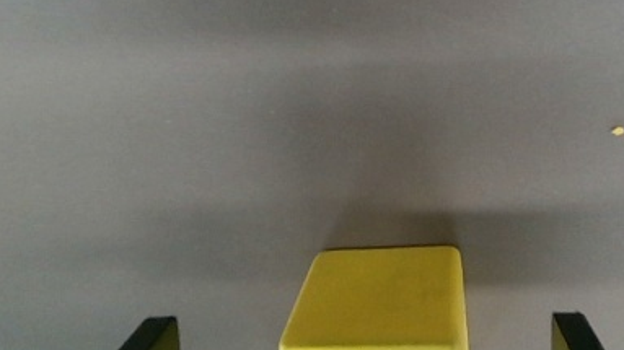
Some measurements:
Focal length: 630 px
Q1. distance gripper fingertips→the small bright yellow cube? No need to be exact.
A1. ~6 mm

